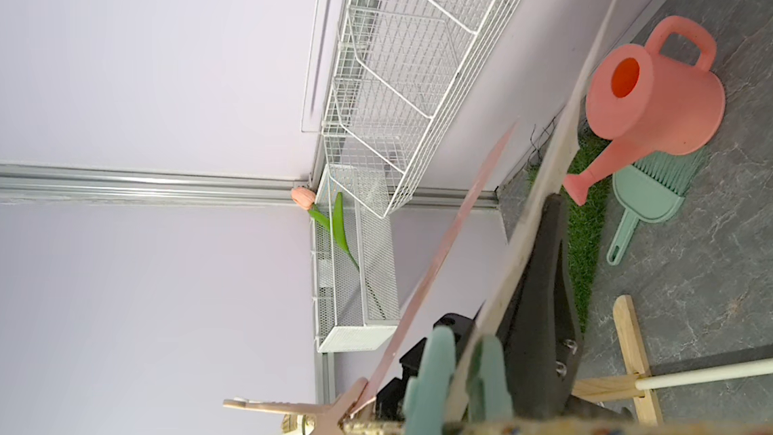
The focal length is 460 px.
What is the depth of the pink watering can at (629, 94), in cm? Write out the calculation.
True size ≈ 11.3 cm
Edge pixels: (610, 53), (656, 150)
Size in pixels = √((656 - 610)² + (150 - 53)²) = 107 px
Distance from the camera = focal length × true size / size in pixels = 460 × 11.3 / 107 = 48.6 cm
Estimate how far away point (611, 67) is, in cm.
50.3
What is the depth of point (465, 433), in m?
0.09
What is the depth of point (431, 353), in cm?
10.0
